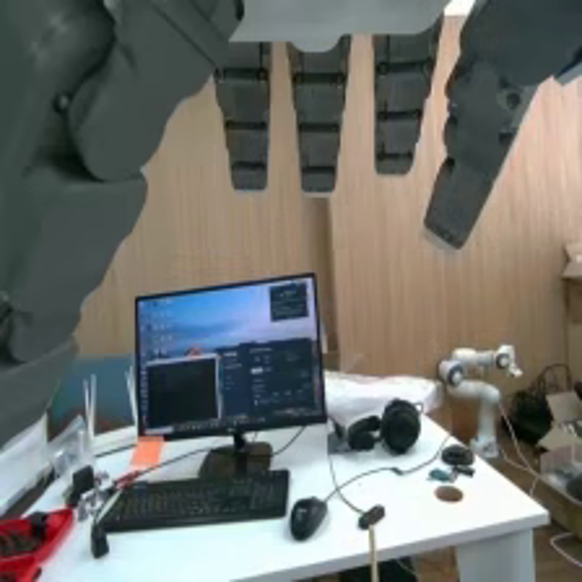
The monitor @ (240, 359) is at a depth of 1.022 metres.
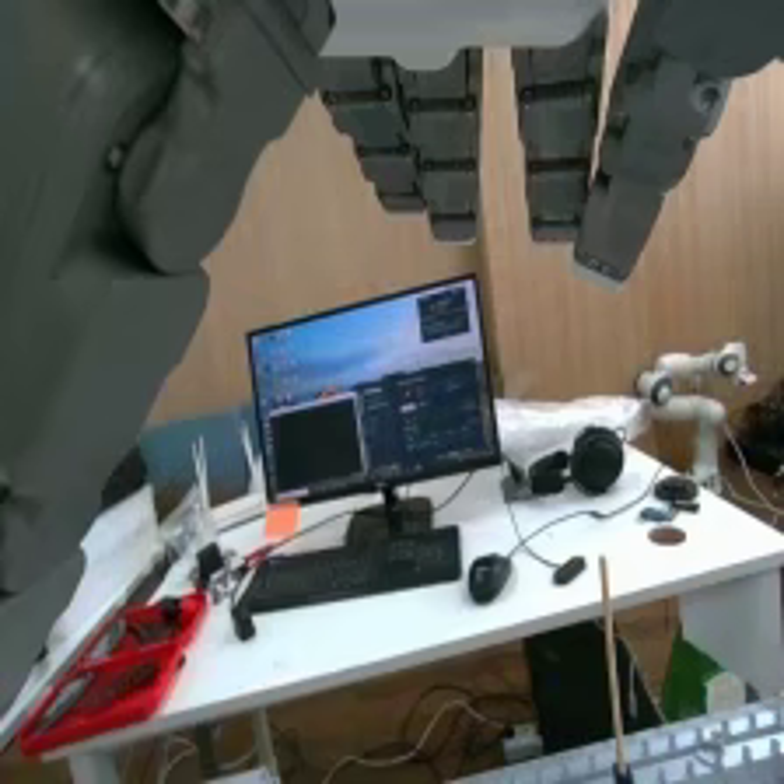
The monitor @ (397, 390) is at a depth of 1.076 metres.
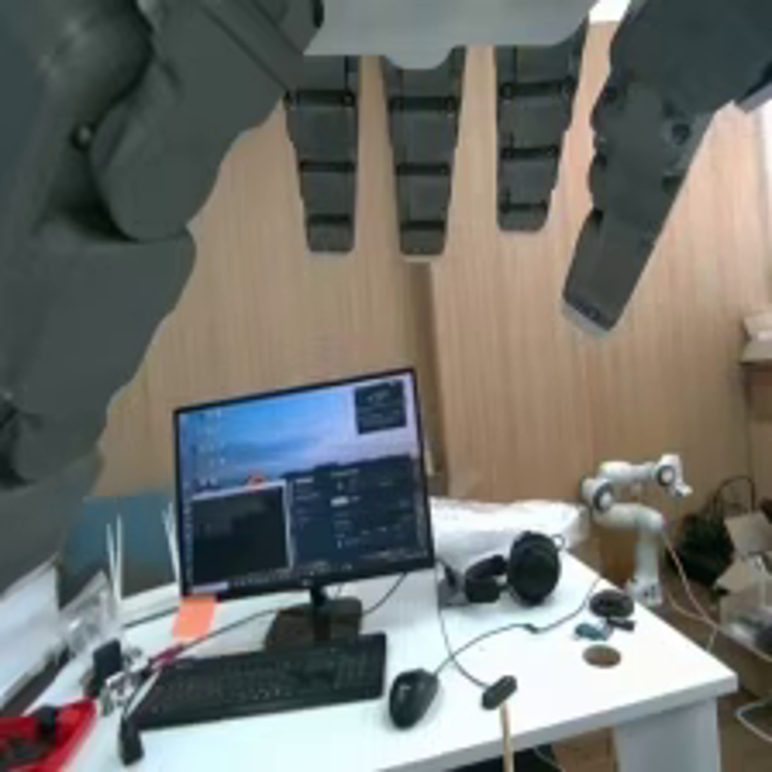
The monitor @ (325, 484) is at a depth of 1.009 metres.
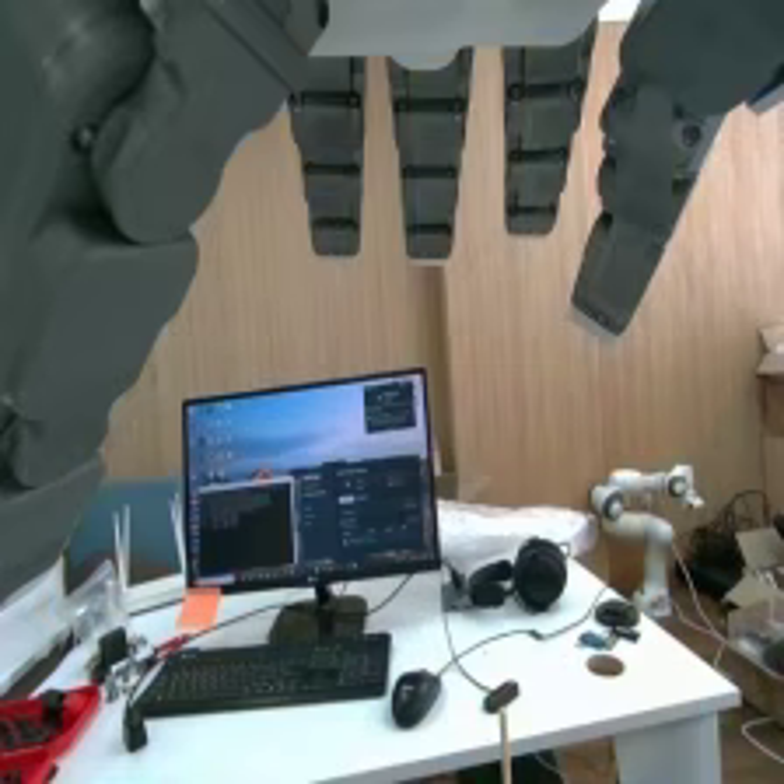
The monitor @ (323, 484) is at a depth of 1.023 metres.
